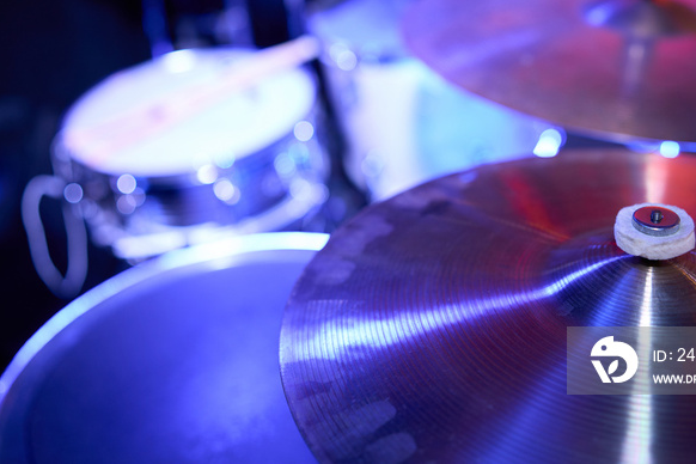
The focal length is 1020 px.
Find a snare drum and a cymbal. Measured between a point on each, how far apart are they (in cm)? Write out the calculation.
Snare drum: at (188, 154), depth: about 124.2 cm
Cymbal: at (618, 52), depth: about 99.9 cm
Difference in the image plane: about 47.8 cm
Depth difference = 124.2 - 99.9 = 24.3 cm
Total distance = sqrt(difference in the image plane^2 + depth difference^2) = sqrt(47.8^2 + 24.3^2) = 53.6 cm
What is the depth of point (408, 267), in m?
0.816
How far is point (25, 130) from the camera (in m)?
1.604
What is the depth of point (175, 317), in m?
0.996
